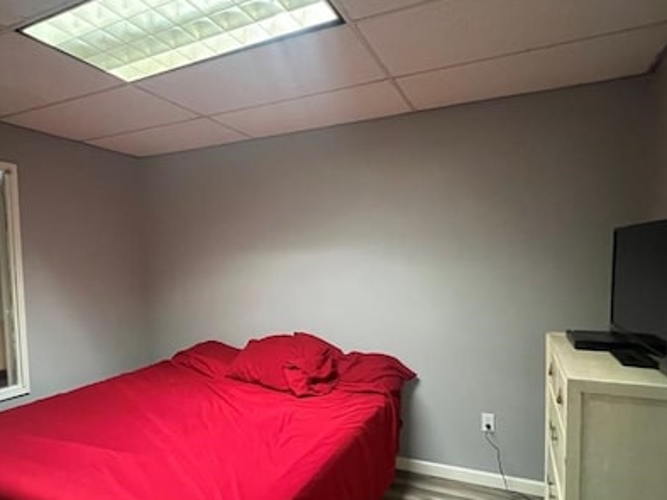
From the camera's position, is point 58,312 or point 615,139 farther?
point 58,312

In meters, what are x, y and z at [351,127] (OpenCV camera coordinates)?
(0.10, -0.79, 2.94)

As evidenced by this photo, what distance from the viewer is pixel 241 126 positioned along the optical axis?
2.94m

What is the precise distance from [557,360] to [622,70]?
5.16 feet

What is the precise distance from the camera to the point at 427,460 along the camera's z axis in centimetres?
270

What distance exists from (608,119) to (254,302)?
2442 mm

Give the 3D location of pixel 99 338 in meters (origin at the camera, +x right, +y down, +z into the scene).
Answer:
(-1.84, 0.70, 3.20)

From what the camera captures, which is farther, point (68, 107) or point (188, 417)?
point (68, 107)

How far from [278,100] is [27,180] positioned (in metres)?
1.77

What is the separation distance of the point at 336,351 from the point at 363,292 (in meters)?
0.44

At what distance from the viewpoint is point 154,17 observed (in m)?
1.71

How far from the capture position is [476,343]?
262 centimetres

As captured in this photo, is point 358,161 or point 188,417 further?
point 358,161

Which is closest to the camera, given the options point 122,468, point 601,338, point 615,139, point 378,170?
point 122,468

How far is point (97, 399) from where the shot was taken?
2269mm

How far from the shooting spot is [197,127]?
9.61ft

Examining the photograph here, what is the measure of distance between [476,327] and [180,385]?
1.85 metres

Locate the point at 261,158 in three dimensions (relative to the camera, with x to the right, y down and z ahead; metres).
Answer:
(-0.55, -0.66, 3.22)

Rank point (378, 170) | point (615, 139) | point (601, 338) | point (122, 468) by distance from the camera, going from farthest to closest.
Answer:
point (378, 170) > point (615, 139) > point (601, 338) > point (122, 468)

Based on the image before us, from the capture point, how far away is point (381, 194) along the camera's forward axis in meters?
2.86

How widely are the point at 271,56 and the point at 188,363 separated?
207 cm

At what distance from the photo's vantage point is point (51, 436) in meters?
1.76

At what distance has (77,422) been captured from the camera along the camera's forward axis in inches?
76.2
